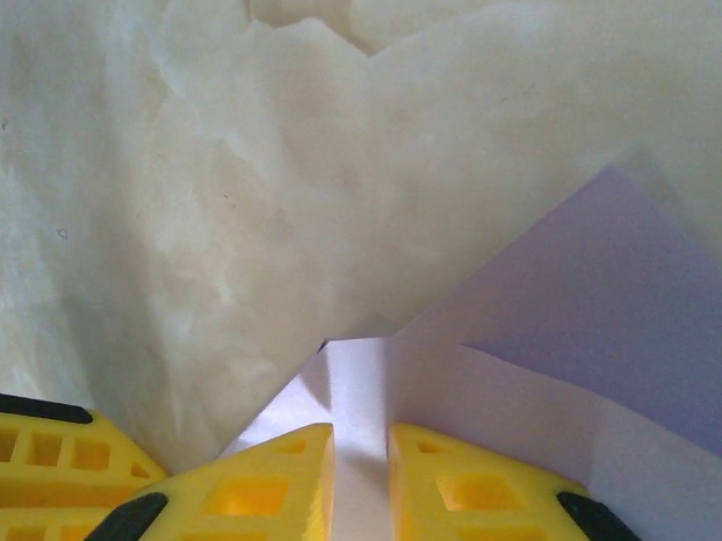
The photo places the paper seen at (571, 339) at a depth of 0.073m.
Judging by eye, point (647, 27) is 0.063m from the camera.
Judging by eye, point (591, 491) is 0.074m from the camera.
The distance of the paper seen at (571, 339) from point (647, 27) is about 0.047m.
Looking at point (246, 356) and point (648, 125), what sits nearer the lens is point (648, 125).
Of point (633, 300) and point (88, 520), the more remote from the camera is point (88, 520).
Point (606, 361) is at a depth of 0.071m.
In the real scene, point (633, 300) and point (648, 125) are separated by 0.025m, point to point.
